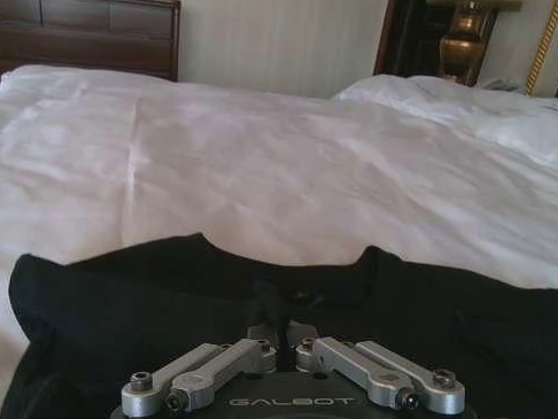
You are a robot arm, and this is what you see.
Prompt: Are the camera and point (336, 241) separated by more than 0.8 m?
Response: no

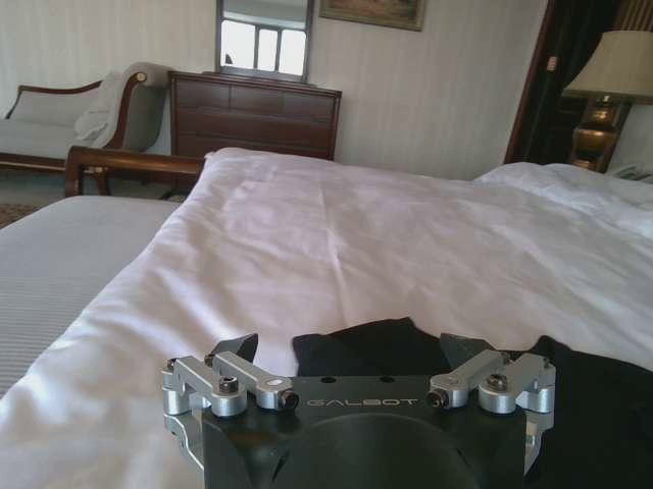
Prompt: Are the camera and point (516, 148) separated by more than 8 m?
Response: no

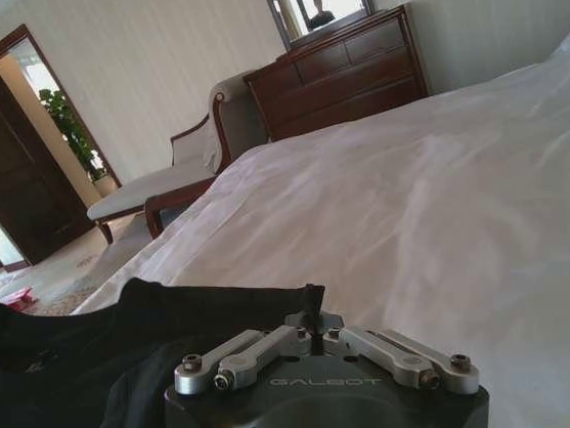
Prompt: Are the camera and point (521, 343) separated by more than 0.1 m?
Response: yes

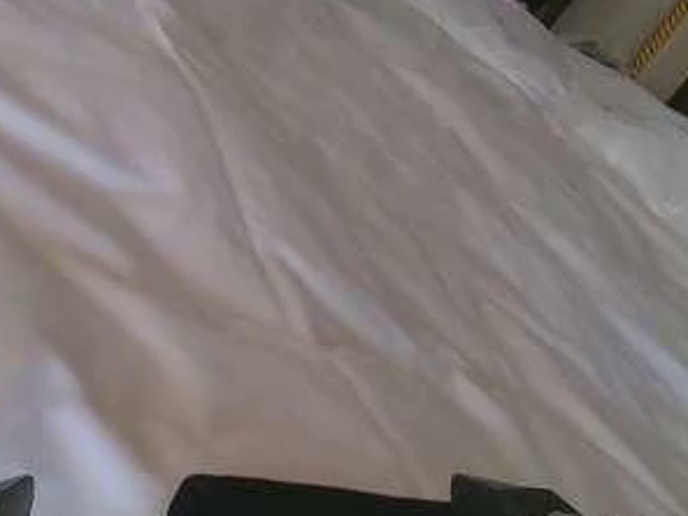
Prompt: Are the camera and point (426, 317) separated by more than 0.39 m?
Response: yes

